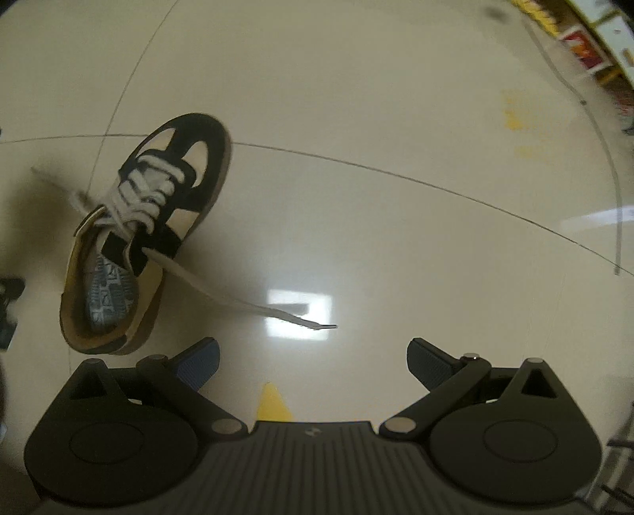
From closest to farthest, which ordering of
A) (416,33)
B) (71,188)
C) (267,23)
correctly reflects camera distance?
(71,188) < (267,23) < (416,33)

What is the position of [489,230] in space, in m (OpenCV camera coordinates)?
(0.131, -0.029, 0.191)

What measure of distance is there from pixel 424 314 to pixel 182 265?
0.143 m

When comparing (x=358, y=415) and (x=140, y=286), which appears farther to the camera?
(x=358, y=415)

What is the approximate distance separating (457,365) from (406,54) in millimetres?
235

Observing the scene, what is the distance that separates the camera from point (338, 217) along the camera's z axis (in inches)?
6.46

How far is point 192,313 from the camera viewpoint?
0.144m

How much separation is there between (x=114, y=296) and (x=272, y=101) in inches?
5.74

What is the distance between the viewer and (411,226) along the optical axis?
0.174 m

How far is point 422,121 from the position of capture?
0.603 feet

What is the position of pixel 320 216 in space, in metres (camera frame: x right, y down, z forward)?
(0.003, -0.029, 0.162)

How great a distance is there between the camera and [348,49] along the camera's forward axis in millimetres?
176

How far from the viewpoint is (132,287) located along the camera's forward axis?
13.5 centimetres

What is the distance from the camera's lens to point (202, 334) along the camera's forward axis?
144 mm

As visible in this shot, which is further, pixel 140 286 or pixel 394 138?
pixel 394 138

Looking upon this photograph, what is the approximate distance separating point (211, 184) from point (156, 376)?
0.362ft

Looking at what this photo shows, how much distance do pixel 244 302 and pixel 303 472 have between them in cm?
11.3

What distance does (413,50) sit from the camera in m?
0.191

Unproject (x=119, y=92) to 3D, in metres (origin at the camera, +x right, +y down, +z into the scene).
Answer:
(-0.129, -0.117, 0.137)

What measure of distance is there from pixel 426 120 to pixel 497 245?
0.107 metres

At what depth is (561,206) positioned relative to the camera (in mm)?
223

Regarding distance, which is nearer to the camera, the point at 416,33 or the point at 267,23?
the point at 267,23

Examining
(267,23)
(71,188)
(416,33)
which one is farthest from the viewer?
(416,33)
